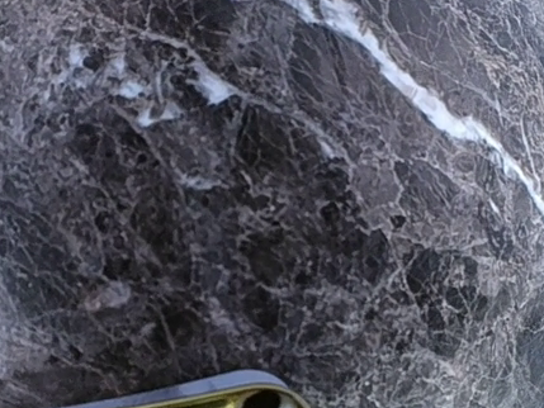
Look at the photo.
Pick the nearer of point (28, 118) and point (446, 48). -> Point (28, 118) is nearer the lens.
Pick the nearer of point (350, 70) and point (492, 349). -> Point (350, 70) is nearer the lens.
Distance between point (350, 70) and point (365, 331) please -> Roughly 71 mm.
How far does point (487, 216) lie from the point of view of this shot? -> The depth is 128 mm.
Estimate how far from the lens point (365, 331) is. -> Depth: 116 mm.
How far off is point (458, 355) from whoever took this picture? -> I'd say 129 mm.
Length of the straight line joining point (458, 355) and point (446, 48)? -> The distance is about 96 mm.
